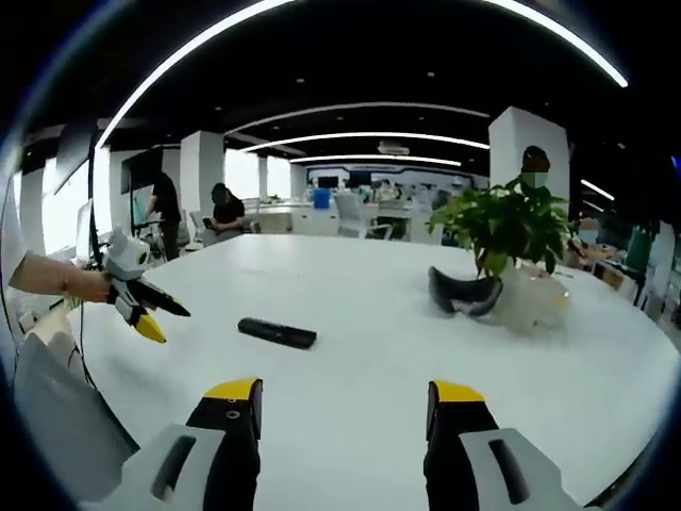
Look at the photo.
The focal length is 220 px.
Please tell me the depth of the remote seen at x=276, y=332 as seen from the camera. [feet] Answer: 1.2 ft
What depth would a depth sensor at the camera report for pixel x=295, y=243? [feet] Answer: 3.4 ft
the depth at pixel x=460, y=108? [feet] Answer: 7.5 ft
Along the viewing direction, how far away is pixel x=403, y=142? [feet] Answer: 15.0 ft
What depth would a depth sensor at the camera report for pixel x=270, y=369? [feet] Answer: 1.0 ft
Going by depth from the camera, is pixel x=508, y=171 the nearer one relative to pixel x=319, y=182? Answer: Yes
